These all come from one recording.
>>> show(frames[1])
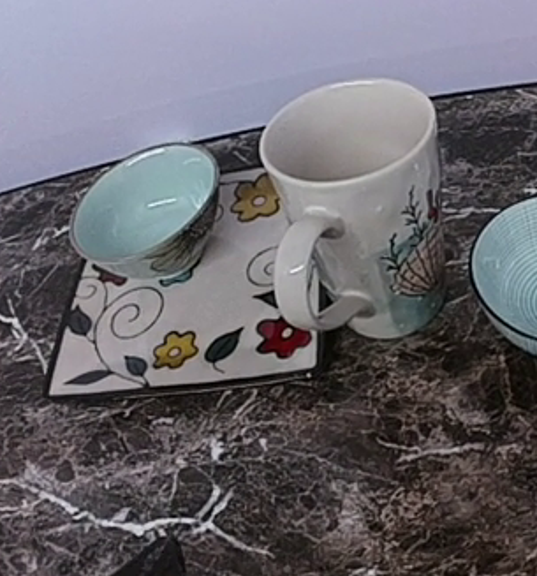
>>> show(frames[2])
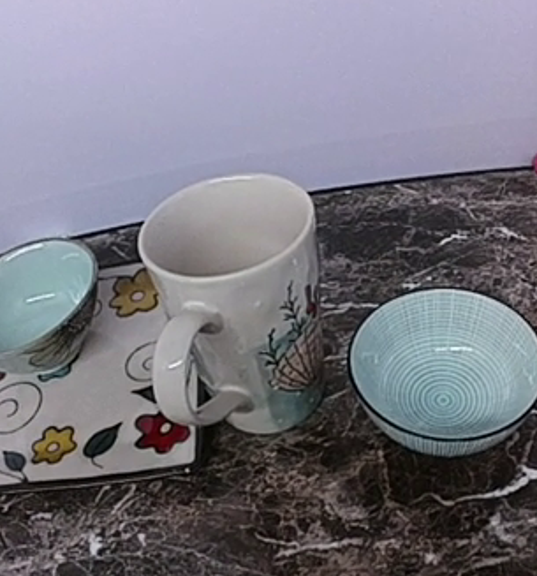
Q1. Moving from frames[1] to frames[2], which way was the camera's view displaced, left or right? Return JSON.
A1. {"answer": "right"}

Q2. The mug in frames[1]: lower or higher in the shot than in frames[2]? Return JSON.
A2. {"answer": "higher"}

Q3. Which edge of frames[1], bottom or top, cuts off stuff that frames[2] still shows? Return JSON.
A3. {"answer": "top"}

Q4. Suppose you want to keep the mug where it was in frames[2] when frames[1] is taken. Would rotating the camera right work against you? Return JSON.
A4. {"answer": "no"}

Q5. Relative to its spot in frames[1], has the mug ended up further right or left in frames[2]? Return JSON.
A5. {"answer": "left"}

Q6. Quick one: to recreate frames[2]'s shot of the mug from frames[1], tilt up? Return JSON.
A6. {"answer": "yes"}

